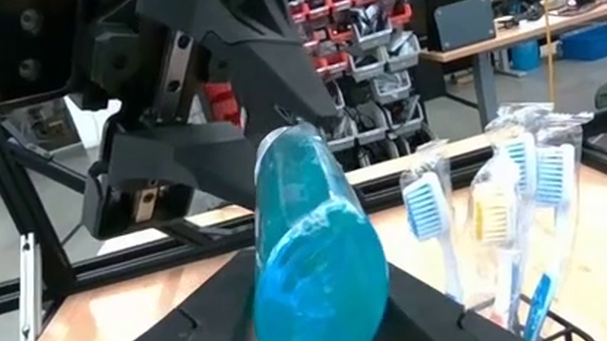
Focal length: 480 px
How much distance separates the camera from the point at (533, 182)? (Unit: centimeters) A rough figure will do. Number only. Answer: 22
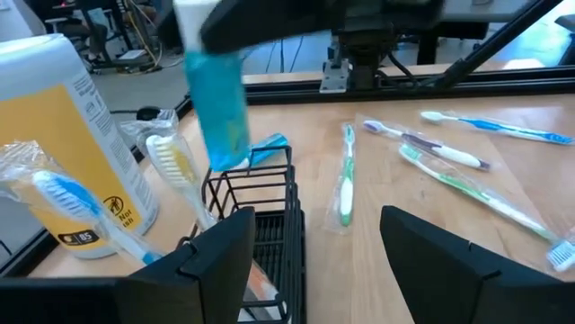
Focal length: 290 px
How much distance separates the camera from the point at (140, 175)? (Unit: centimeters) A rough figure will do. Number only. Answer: 34
